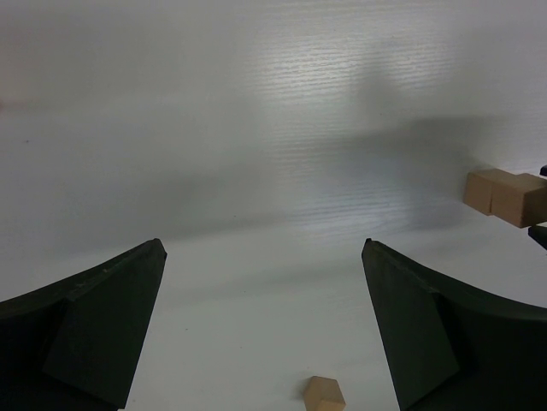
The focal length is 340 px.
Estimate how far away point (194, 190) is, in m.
0.25
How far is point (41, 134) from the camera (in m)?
0.22
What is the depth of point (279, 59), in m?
0.23
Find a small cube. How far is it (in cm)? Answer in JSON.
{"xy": [325, 394], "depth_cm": 33.6}
